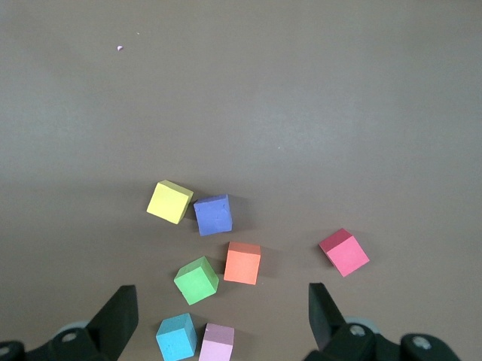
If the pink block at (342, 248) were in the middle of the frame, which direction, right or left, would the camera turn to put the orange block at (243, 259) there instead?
left
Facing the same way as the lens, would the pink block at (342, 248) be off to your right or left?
right
